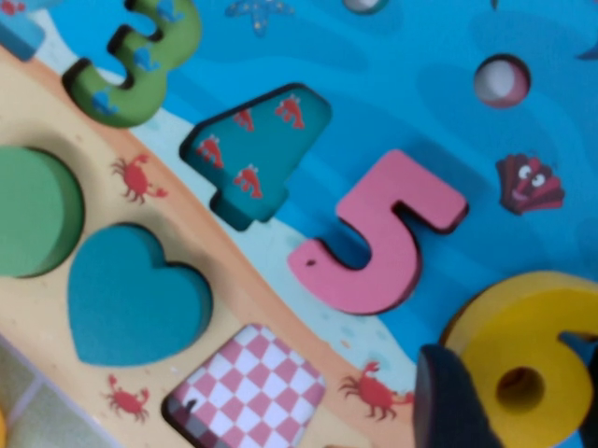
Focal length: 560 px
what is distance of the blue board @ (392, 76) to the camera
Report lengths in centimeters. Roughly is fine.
13cm
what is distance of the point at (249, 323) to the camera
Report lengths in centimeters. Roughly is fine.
14cm
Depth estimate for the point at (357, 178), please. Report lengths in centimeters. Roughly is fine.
13cm
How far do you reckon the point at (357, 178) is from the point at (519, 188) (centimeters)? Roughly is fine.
4cm
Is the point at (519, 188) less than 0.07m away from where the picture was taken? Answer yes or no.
No
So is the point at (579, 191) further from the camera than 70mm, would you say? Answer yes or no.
Yes
